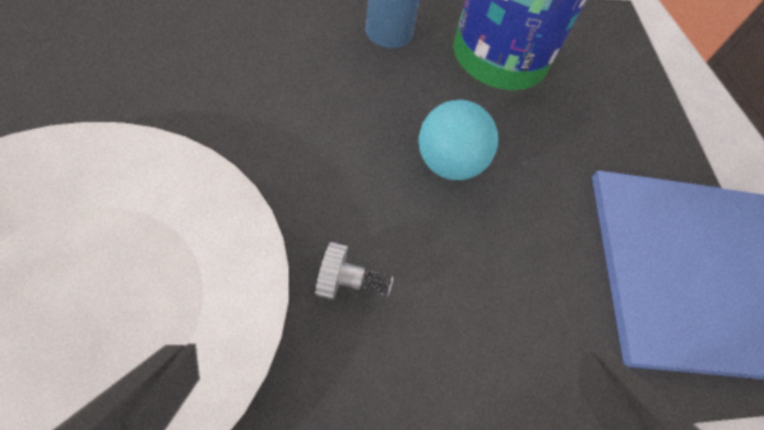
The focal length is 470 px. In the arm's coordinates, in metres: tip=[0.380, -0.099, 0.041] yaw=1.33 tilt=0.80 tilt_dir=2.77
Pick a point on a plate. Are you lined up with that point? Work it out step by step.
Plate: at (132, 276)
Where the gripper would land if lowered vertically: (361, 415)
Gap right in the picture ≈ -0.099 m
Gap up in the picture ≈ 0.051 m
Picture right, in the arm's axes = (cos(yaw), sin(yaw)) = (cos(1.33), sin(1.33)) = (0.238, 0.971)
Picture up, in the arm's axes = (-sin(yaw), cos(yaw)) = (-0.971, 0.238)
Move = gap right × picture right + gap up × picture up = -0.099 × (0.238, 0.971) + 0.051 × (-0.971, 0.238) = (-0.073, -0.084) m
Target = tip + move = (0.380, -0.099) + (-0.073, -0.084) = (0.307, -0.183) m
Distance to move = √((-0.073)² + (-0.084)²) = 0.111 m
Lined up (within 0.02 m)? 0.111 ≥ 0.02, so no
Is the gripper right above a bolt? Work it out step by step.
Bolt: at (347, 274)
Where the gripper would land if lowered vertically: (361, 415)
Gap right in the picture ≈ -0.010 m
Gap up in the picture ≈ 0.053 m
Picture right, in the arm's axes = (cos(yaw), sin(yaw)) = (cos(1.33), sin(1.33)) = (0.238, 0.971)
Picture up, in the arm's axes = (-sin(yaw), cos(yaw)) = (-0.971, 0.238)
Move = gap right × picture right + gap up × picture up = -0.010 × (0.238, 0.971) + 0.053 × (-0.971, 0.238) = (-0.054, 0.003) m
Target = tip + move = (0.380, -0.099) + (-0.054, 0.003) = (0.326, -0.096) m
Distance to move = √((-0.054)² + 0.003²) = 0.054 m
Lined up (within 0.02 m)? 0.054 ≥ 0.02, so no
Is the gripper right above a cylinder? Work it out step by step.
Cylinder: at (392, 18)
Where the gripper would land if lowered vertically: (361, 415)
Gap right in the picture ≈ 0.004 m
Gap up in the picture ≈ 0.213 m
Picture right, in the arm's axes = (cos(yaw), sin(yaw)) = (cos(1.33), sin(1.33)) = (0.238, 0.971)
Picture up, in the arm's axes = (-sin(yaw), cos(yaw)) = (-0.971, 0.238)
Move = gap right × picture right + gap up × picture up = 0.004 × (0.238, 0.971) + 0.213 × (-0.971, 0.238) = (-0.206, 0.055) m
Target = tip + move = (0.380, -0.099) + (-0.206, 0.055) = (0.174, -0.044) m
Distance to move = √((-0.206)² + 0.055²) = 0.213 m
Lined up (within 0.02 m)? 0.213 ≥ 0.02, so no
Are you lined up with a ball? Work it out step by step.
Ball: at (458, 139)
Where the gripper would land if lowered vertically: (361, 415)
Gap right in the picture ≈ 0.036 m
Gap up in the picture ≈ 0.117 m
Picture right, in the arm's axes = (cos(yaw), sin(yaw)) = (cos(1.33), sin(1.33)) = (0.238, 0.971)
Picture up, in the arm's axes = (-sin(yaw), cos(yaw)) = (-0.971, 0.238)
Move = gap right × picture right + gap up × picture up = 0.036 × (0.238, 0.971) + 0.117 × (-0.971, 0.238) = (-0.105, 0.063) m
Target = tip + move = (0.380, -0.099) + (-0.105, 0.063) = (0.275, -0.036) m
Distance to move = √((-0.105)² + 0.063²) = 0.122 m
Lined up (within 0.02 m)? 0.122 ≥ 0.02, so no
